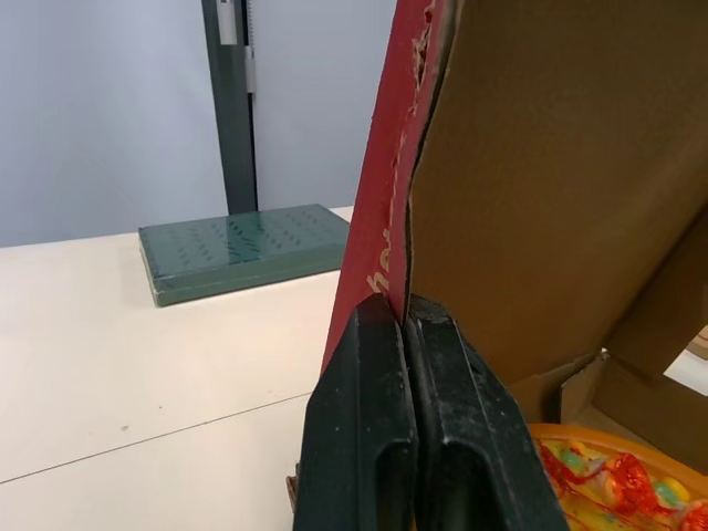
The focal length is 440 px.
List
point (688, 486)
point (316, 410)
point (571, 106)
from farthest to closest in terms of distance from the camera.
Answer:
1. point (688, 486)
2. point (571, 106)
3. point (316, 410)

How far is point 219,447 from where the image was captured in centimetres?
25.8

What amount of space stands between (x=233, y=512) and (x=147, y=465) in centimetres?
6.3

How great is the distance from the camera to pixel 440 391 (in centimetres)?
6.3

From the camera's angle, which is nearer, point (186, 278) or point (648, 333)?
point (648, 333)

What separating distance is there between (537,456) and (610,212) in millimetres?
157

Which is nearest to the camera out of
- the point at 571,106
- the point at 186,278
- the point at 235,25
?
the point at 571,106

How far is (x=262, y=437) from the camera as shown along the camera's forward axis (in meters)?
0.27

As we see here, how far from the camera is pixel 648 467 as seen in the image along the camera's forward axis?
0.728 feet

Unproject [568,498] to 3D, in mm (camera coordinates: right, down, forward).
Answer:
(104, 113, 210)

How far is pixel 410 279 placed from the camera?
78 millimetres

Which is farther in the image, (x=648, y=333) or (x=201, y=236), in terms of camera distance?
(x=201, y=236)

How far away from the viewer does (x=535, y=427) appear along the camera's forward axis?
0.24m

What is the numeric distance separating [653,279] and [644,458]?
4.01 inches

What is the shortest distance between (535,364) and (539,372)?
0.52 inches

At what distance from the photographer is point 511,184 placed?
0.14 metres

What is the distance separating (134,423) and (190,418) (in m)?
0.04

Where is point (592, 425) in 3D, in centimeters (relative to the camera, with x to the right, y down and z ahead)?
(15.5, 10.5, 28.3)

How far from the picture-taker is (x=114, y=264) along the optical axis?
1.618 feet

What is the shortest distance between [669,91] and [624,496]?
183 mm

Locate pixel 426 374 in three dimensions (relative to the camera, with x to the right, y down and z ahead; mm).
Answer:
(11, 16, 66)

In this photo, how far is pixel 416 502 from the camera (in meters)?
0.06

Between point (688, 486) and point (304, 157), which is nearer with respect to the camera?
point (688, 486)
